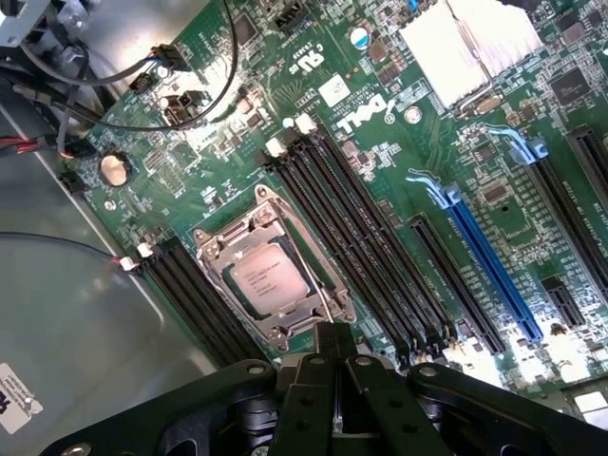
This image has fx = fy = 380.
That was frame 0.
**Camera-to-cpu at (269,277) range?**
approx. 23.5 cm

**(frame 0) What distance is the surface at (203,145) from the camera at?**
approx. 22.6 cm

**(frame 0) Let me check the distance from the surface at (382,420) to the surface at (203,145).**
approx. 19.1 cm

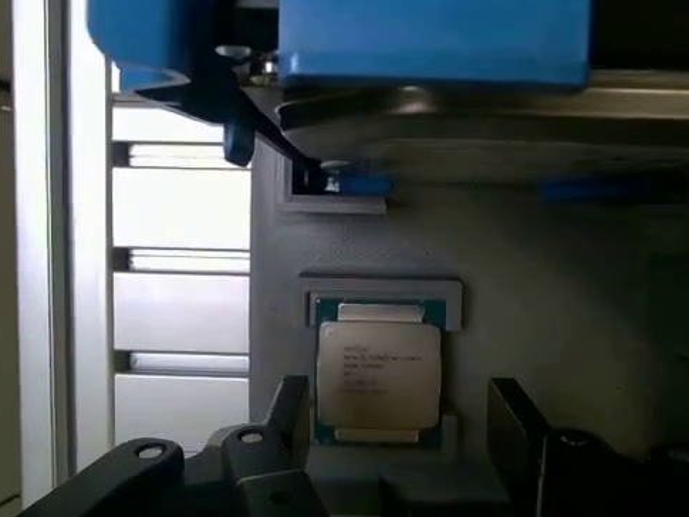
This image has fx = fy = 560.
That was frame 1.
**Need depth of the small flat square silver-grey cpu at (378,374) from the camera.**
approx. 19.0 cm

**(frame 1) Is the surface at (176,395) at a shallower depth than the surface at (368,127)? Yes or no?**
no

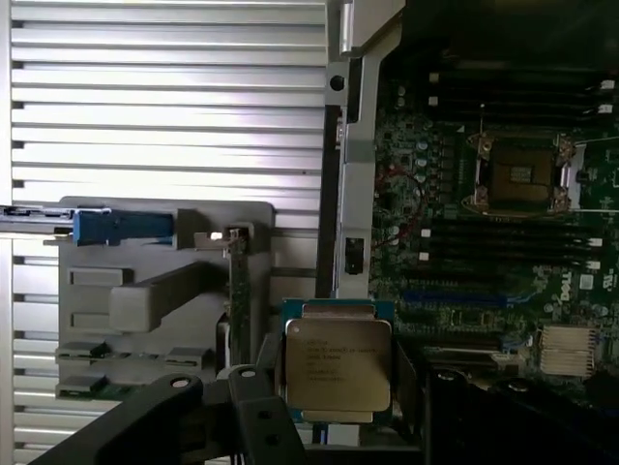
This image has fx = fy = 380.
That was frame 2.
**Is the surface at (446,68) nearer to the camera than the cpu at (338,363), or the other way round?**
the cpu at (338,363)

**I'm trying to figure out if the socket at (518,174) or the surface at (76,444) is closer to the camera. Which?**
the surface at (76,444)

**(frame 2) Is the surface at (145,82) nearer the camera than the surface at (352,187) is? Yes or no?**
no

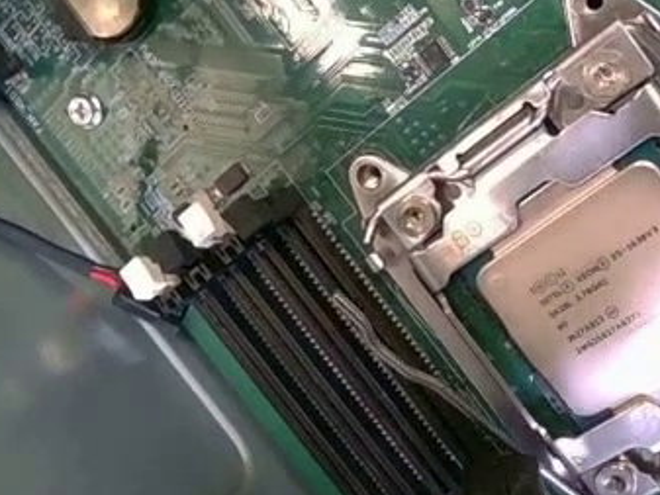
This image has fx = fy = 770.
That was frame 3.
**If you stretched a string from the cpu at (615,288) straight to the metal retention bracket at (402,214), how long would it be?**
approx. 4.5 cm

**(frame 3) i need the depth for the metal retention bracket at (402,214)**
approx. 15.8 cm

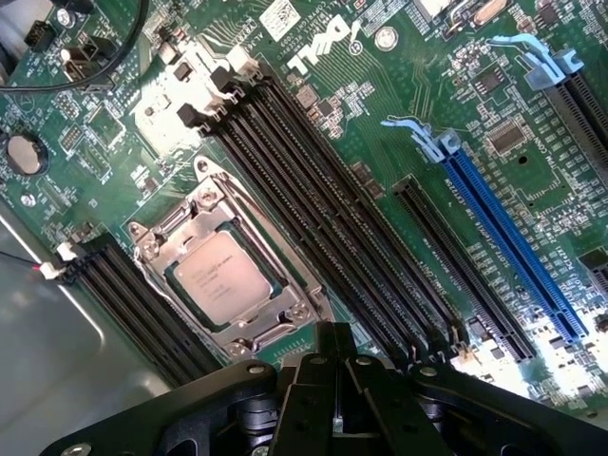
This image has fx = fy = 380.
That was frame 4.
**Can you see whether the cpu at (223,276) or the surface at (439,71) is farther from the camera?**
the cpu at (223,276)

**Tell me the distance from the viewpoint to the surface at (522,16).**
approx. 12.3 cm

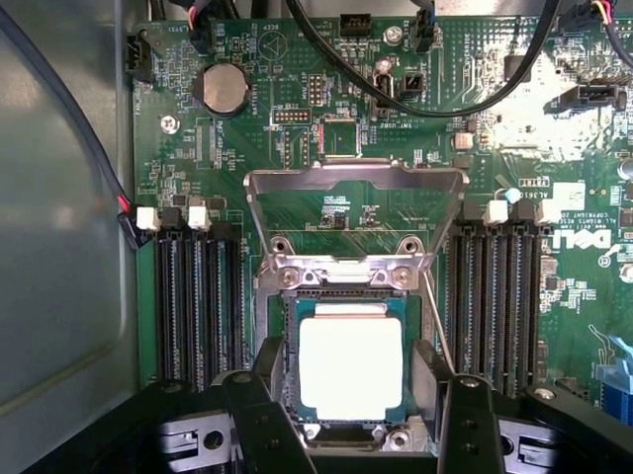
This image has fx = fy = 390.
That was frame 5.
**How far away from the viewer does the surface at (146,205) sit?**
approx. 17.0 cm

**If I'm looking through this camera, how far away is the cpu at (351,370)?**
approx. 16.3 cm

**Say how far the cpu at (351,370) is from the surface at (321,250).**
approx. 5.2 cm

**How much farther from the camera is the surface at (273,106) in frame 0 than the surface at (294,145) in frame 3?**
3.5 cm

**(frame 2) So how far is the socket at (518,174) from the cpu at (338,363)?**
approx. 29.2 cm

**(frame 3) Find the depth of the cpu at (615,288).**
approx. 14.3 cm

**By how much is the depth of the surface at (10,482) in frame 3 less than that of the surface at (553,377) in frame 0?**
7.0 cm

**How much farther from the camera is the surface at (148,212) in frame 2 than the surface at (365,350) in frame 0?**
7.1 cm

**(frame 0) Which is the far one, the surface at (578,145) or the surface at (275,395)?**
the surface at (578,145)

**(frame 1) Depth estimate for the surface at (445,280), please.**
approx. 19.0 cm

